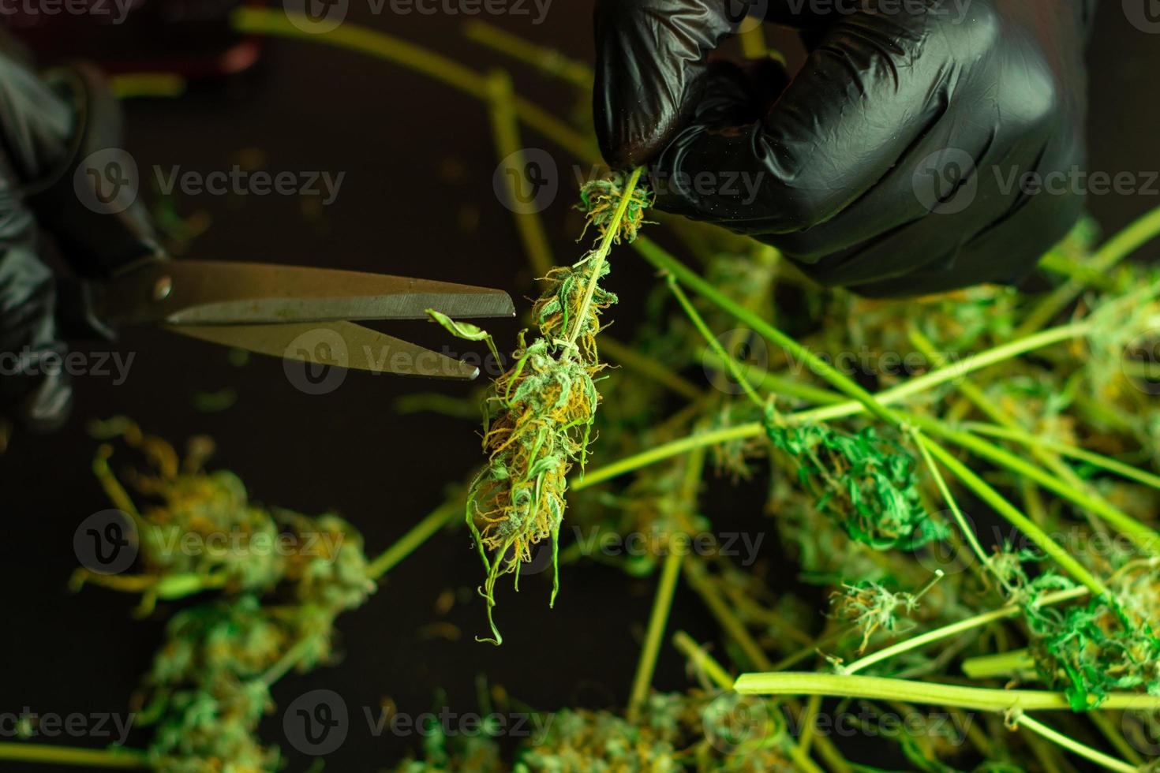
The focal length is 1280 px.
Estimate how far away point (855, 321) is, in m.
0.35
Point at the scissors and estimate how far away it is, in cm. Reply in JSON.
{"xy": [293, 311], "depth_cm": 28.2}
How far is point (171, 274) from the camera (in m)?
0.31
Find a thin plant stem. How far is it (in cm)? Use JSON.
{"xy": [833, 410], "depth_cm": 29.4}
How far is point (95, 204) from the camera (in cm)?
33.9
